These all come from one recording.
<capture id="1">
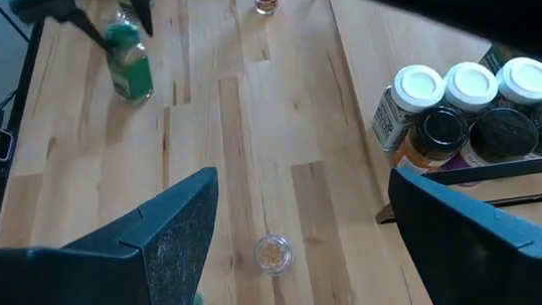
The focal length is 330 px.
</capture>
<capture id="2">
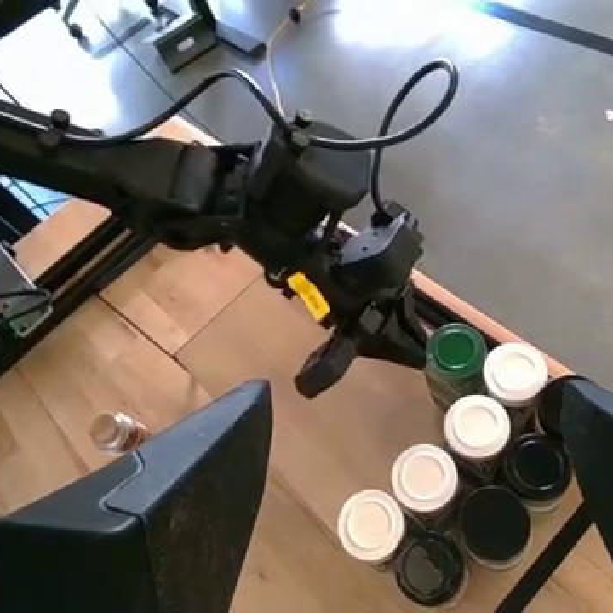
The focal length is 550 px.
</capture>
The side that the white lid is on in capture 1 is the right.
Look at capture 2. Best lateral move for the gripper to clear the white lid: left.
